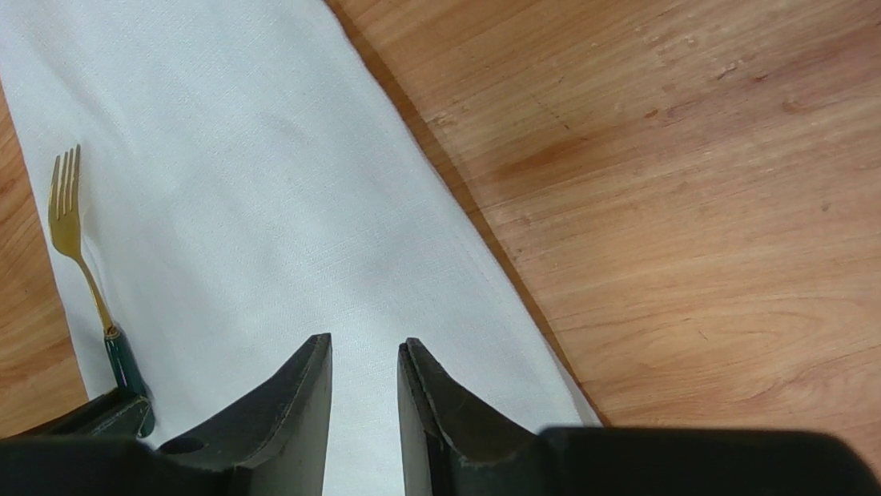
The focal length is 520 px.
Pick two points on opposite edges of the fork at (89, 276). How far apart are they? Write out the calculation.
Actual span ~ 14.1 cm
Opposite edges: (56, 157), (119, 386)
Span in pixels = sqrt((119 - 56)**2 + (386 - 157)**2) = 238 px
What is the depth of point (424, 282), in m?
0.212
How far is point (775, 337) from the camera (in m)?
0.169
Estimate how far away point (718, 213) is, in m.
0.159
